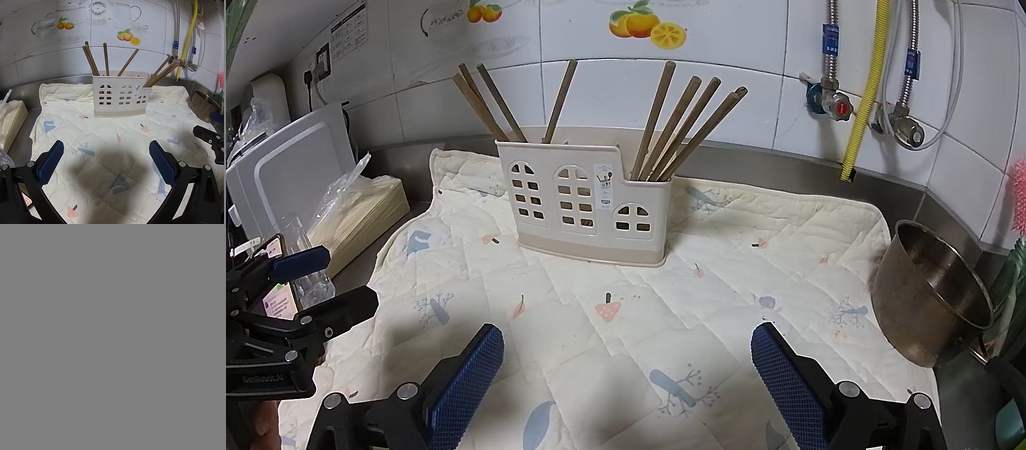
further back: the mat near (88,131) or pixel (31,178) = mat near (88,131)
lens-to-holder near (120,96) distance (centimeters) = 31.9
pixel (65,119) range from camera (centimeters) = 32.6
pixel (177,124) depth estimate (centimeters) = 34.3
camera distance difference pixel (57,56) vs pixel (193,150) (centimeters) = 7.7
